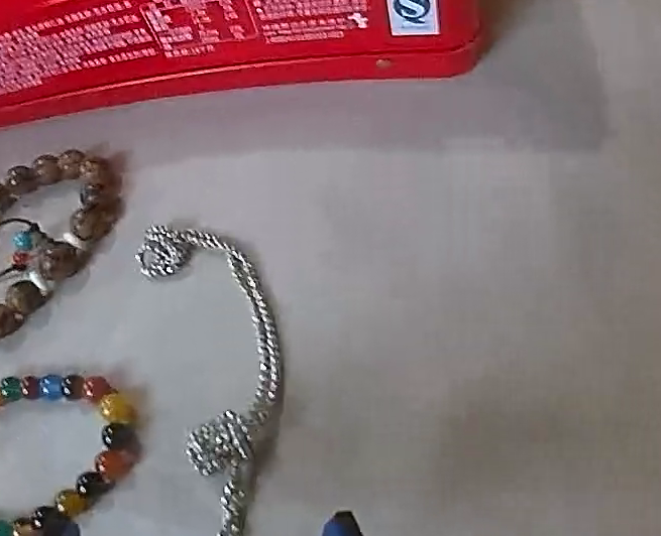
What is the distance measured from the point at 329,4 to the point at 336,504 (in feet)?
0.47

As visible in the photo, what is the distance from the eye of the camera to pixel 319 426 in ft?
0.50

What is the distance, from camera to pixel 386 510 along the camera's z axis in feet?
0.46

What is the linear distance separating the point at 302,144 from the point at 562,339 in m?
0.10

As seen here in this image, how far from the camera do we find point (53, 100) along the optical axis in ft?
0.71

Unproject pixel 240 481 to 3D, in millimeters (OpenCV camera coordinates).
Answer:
(-22, 53, 148)

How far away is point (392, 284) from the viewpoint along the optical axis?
0.559 ft

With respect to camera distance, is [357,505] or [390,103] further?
[390,103]

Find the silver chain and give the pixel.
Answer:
(268,363)

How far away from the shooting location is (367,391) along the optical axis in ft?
0.51

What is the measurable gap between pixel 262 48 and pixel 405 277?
9.0cm

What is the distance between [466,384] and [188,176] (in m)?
0.11

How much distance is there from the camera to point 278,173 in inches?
7.65

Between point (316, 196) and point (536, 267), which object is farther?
point (316, 196)

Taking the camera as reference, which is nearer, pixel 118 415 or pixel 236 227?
pixel 118 415

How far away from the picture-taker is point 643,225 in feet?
0.56

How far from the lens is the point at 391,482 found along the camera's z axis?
0.474ft

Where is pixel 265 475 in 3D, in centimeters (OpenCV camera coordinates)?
(-1.6, 5.2, 14.9)
